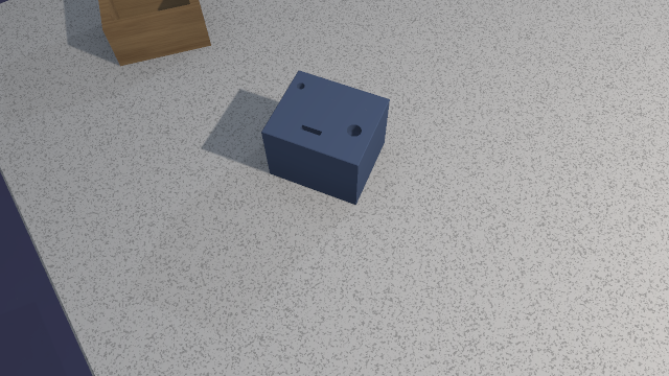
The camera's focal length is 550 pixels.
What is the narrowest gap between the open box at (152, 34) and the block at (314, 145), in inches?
5.1 inches
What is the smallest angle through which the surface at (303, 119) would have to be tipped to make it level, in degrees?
0°
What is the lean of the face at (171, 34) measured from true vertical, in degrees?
0°
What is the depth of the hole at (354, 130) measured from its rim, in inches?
0.3 inches
